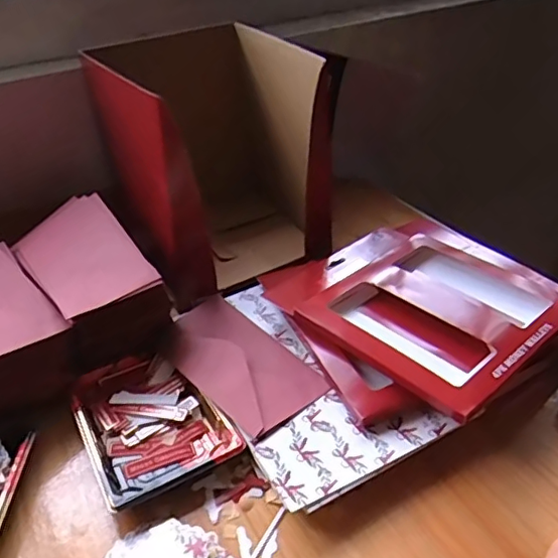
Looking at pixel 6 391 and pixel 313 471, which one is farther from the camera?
pixel 6 391

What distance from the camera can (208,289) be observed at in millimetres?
628

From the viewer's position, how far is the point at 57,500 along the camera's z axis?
1.505ft

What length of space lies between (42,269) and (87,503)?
0.240 meters

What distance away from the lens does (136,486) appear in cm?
45.9

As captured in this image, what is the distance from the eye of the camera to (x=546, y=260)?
1.598 meters

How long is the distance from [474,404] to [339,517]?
0.132 metres

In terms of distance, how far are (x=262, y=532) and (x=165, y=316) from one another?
0.239 metres

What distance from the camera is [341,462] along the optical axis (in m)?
0.436

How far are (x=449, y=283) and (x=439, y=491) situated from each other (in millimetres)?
213

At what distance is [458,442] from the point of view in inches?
18.41

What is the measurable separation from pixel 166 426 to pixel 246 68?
0.476 m

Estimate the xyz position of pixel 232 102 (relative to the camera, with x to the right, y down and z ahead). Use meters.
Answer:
(-0.062, -0.232, 0.752)

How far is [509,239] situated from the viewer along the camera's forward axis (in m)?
1.551

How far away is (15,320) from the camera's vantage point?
520mm

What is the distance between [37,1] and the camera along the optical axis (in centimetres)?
75.5

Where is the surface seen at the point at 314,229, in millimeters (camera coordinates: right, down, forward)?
(41, -58, 662)

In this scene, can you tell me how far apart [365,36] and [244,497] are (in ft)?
2.250

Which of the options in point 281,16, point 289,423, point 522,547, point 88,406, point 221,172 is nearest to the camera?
point 522,547

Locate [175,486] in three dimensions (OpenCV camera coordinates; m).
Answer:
(-0.082, 0.165, 0.454)

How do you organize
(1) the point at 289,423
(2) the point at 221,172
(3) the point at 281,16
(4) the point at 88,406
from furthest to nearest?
1. (3) the point at 281,16
2. (2) the point at 221,172
3. (4) the point at 88,406
4. (1) the point at 289,423

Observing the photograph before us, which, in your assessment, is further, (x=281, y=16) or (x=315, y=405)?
(x=281, y=16)

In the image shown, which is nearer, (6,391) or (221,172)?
(6,391)
